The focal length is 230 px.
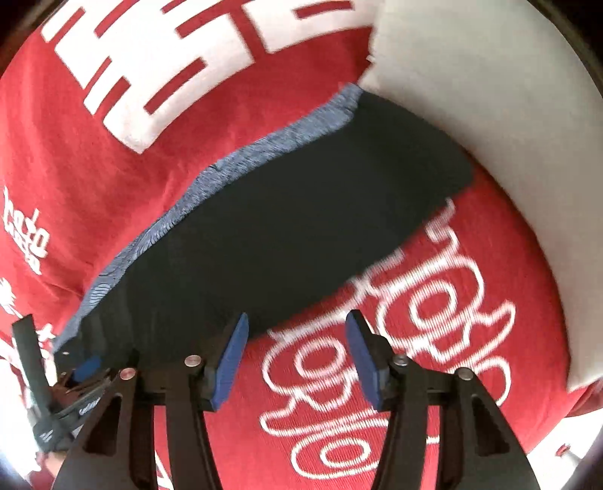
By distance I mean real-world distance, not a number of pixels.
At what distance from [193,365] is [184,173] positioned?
0.187 meters

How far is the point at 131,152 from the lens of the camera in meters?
0.181

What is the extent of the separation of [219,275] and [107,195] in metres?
0.199

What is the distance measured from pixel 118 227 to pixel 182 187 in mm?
116

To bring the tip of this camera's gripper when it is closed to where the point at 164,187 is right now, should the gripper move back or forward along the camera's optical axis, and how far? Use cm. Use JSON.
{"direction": "forward", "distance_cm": 7.3}

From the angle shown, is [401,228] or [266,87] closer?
[401,228]

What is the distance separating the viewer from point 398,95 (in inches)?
5.49

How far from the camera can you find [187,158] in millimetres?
196

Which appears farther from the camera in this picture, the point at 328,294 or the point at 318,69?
the point at 318,69

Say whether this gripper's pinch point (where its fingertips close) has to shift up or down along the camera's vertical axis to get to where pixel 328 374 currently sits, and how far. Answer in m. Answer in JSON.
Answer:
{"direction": "down", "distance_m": 0.032}

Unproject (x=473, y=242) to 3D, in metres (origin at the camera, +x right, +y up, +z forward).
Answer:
(0.112, 0.009, 0.115)

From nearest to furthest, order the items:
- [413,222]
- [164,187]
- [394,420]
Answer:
[394,420], [413,222], [164,187]

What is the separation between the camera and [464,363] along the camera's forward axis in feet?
0.334

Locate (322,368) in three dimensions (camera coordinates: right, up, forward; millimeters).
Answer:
(15, -65, 124)

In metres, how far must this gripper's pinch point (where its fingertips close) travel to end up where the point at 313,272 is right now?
0.030

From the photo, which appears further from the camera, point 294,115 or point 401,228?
point 294,115

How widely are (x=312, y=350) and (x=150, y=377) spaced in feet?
0.297

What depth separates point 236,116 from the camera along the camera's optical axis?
0.184 m

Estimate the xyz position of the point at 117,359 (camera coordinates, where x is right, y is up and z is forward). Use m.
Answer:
(-0.182, -0.104, 0.166)

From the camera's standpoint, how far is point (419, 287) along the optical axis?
0.395 feet

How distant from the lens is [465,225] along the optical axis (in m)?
0.118

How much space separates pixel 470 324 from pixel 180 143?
0.288 meters

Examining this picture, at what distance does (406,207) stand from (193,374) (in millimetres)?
139

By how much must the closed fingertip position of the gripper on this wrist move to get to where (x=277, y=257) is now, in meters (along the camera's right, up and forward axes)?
(-0.012, 0.036, 0.014)

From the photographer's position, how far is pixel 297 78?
171 millimetres

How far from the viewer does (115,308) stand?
187mm

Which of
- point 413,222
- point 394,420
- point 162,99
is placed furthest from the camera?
point 162,99
